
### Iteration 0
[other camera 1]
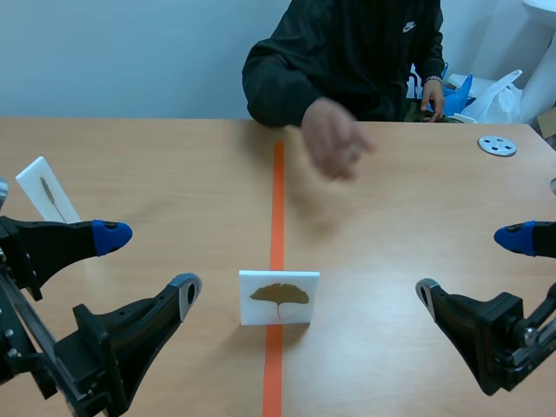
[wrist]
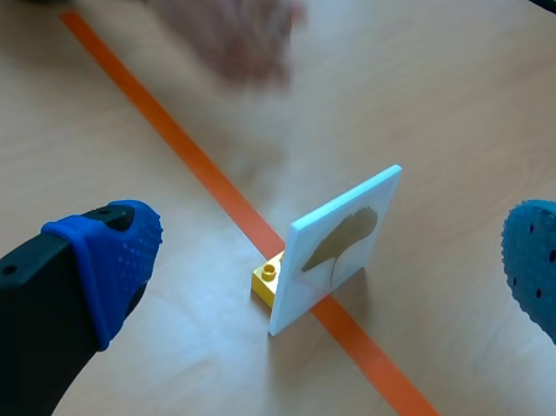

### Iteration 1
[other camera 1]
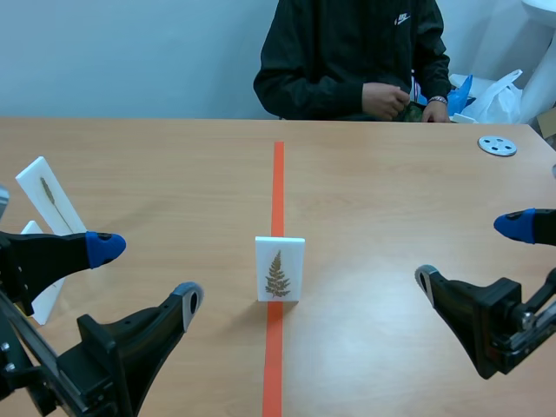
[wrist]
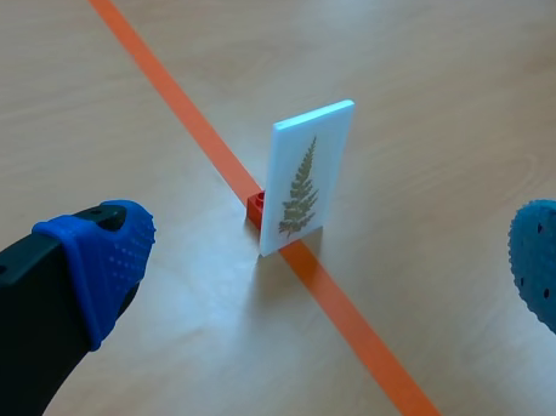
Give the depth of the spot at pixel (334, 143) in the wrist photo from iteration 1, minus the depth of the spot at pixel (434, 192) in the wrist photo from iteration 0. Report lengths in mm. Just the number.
-109
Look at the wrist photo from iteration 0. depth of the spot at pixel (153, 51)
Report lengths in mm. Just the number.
462
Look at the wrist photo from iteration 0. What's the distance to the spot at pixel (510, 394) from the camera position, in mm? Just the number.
289
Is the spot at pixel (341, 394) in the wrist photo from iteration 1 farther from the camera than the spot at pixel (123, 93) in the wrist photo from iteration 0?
no
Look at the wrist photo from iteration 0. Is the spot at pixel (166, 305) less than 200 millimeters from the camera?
no
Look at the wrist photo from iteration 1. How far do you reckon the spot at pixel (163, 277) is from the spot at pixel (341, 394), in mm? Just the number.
130
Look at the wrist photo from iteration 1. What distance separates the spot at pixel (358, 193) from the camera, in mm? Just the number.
367
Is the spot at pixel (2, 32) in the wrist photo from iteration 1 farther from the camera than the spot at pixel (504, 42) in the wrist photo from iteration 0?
no
